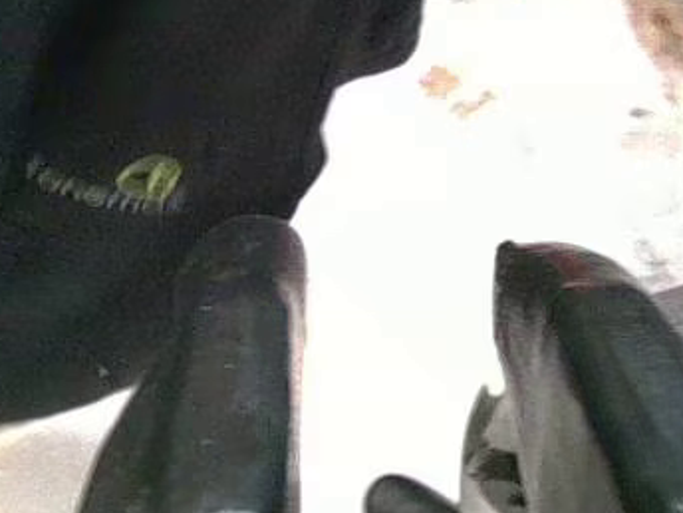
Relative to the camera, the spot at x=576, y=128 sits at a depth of 106.8 centimetres.
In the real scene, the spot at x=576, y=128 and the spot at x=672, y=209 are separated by 16.0 centimetres, point to point.
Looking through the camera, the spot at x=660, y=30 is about 120.5 centimetres away.
